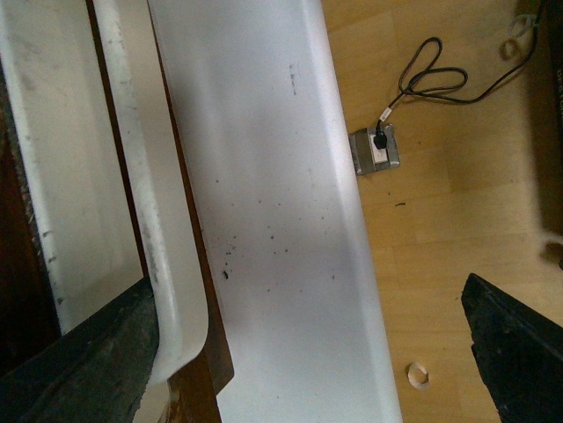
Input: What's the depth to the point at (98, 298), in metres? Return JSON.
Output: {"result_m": 0.096}
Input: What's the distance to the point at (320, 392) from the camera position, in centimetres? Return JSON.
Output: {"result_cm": 26.1}
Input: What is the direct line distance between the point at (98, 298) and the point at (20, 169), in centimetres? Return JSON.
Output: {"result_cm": 3.8}
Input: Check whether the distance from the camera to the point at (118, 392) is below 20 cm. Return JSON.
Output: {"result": true}
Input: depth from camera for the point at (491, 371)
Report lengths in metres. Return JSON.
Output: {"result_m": 0.087}
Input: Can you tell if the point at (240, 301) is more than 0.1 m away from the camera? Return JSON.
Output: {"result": true}
